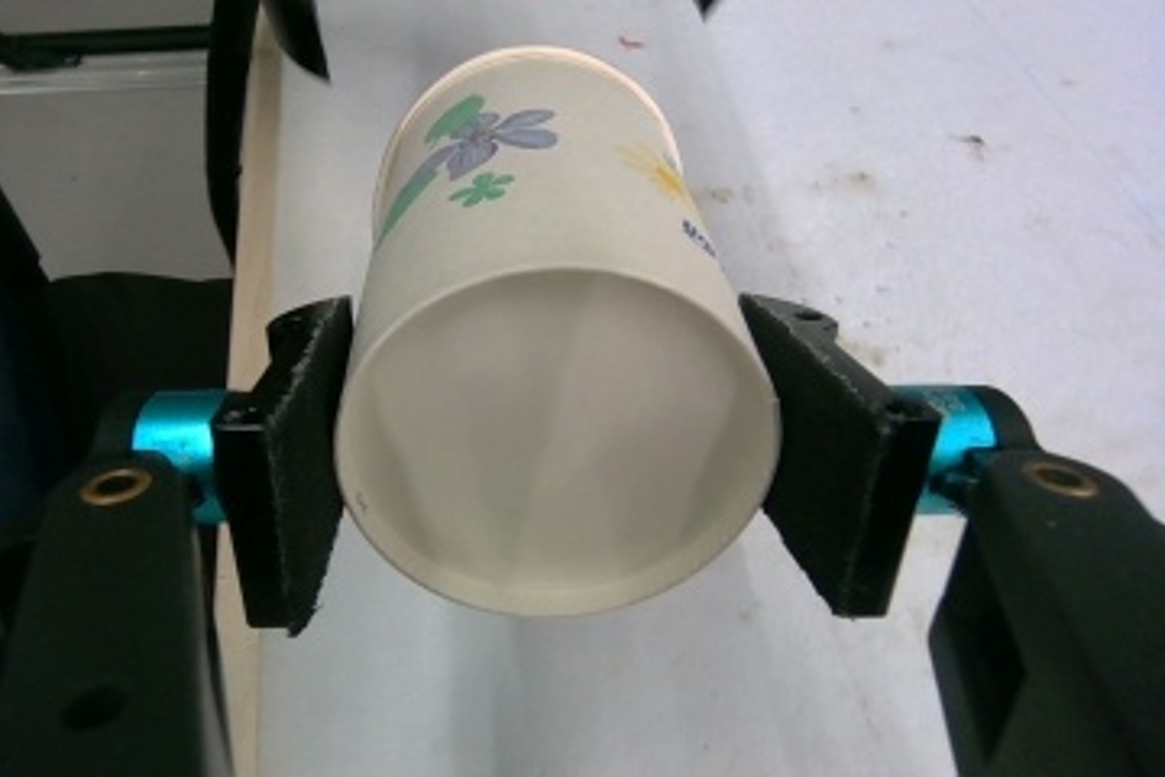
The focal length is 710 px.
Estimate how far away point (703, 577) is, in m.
0.180
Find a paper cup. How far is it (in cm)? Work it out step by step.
Position in the image: (558, 432)
Edges: (340, 414), (717, 266)
Size in the image = sqrt((717 - 340)^2 + (414 - 266)^2) = 405 px
Actual size ≈ 4.8 cm
Depth = focal length * actual size / size in the image = 710 * 4.8 / 405 = 8.4 cm
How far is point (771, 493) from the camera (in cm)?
9.1
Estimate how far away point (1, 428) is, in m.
0.257
